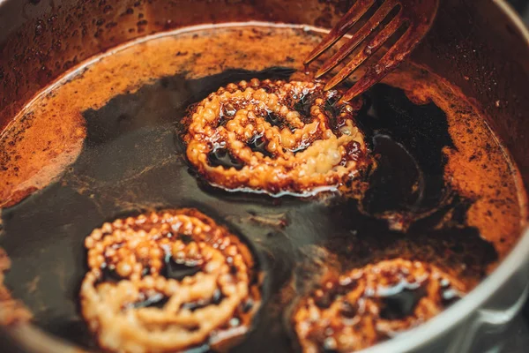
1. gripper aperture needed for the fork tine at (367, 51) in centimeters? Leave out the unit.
0.4
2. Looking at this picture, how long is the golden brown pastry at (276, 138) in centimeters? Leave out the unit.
7.2
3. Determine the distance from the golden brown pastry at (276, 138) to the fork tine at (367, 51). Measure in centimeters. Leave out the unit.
5.6
